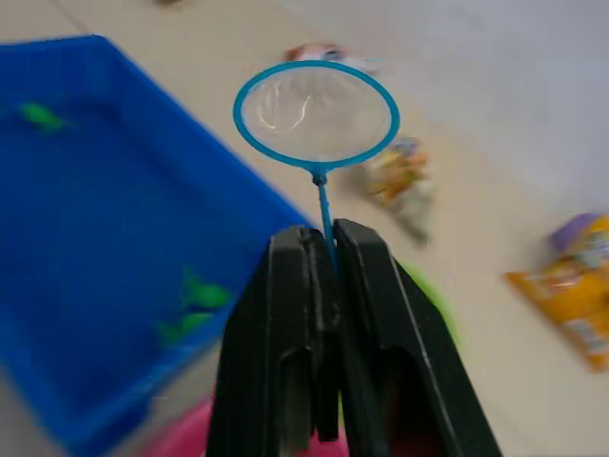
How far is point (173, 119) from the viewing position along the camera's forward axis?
344 mm

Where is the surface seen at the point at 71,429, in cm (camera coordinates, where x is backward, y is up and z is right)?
(-16.3, -9.1, -10.3)

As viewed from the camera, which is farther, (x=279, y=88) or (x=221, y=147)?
(x=221, y=147)

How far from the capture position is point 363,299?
0.063 metres

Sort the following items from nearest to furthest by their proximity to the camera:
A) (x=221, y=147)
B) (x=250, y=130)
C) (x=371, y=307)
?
(x=371, y=307), (x=250, y=130), (x=221, y=147)

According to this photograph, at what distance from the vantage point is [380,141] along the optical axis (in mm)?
164

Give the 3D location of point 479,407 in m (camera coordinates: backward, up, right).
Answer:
(-0.055, -0.027, 0.026)

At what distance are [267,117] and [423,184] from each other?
0.324 meters

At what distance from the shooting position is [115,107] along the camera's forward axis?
36.2cm

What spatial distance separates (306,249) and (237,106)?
121 mm

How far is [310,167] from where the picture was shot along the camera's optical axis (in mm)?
160

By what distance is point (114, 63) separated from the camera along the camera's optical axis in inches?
13.42

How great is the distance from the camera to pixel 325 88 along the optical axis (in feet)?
0.589

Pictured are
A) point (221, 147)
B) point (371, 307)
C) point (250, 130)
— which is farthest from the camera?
point (221, 147)

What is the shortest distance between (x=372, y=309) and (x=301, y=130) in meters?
0.123

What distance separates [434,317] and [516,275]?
0.463 meters

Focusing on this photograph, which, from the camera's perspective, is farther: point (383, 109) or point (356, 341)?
point (383, 109)

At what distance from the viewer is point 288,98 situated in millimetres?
177

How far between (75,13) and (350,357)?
66.9 cm

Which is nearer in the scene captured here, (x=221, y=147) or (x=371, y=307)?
(x=371, y=307)

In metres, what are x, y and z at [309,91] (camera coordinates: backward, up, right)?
(-0.179, 0.064, 0.003)

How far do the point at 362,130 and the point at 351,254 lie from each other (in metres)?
0.108

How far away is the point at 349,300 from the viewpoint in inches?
2.69
